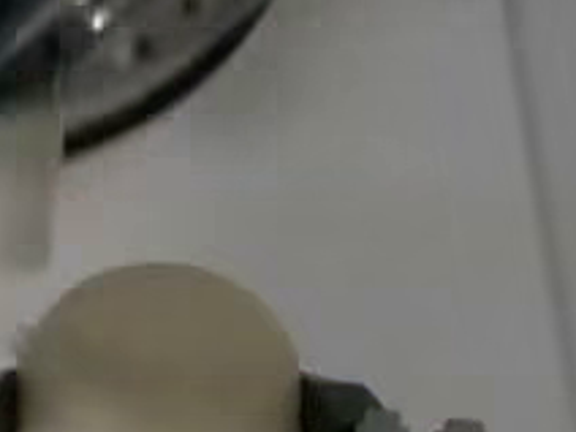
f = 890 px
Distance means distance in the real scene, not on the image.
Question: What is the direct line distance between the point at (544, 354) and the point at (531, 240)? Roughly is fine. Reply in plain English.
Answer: Taking depth into account, the point at (544, 354) and the point at (531, 240) are 7cm apart.

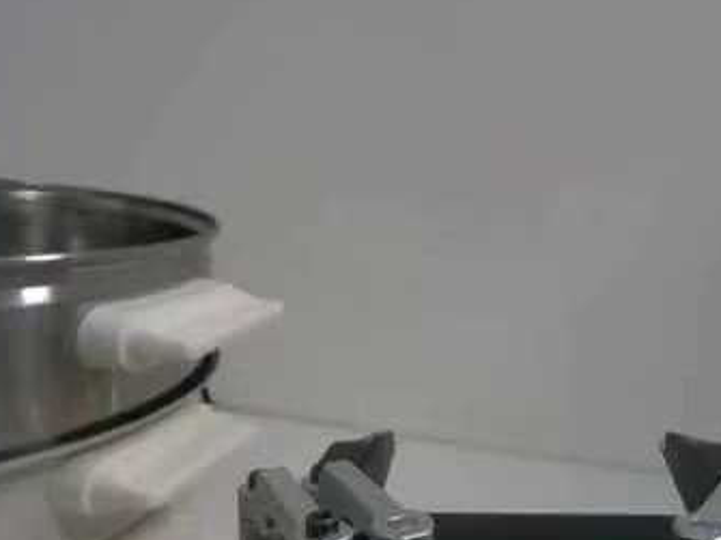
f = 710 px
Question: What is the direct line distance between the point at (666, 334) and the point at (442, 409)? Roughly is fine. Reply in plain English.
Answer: Taking depth into account, the point at (666, 334) and the point at (442, 409) are 20cm apart.

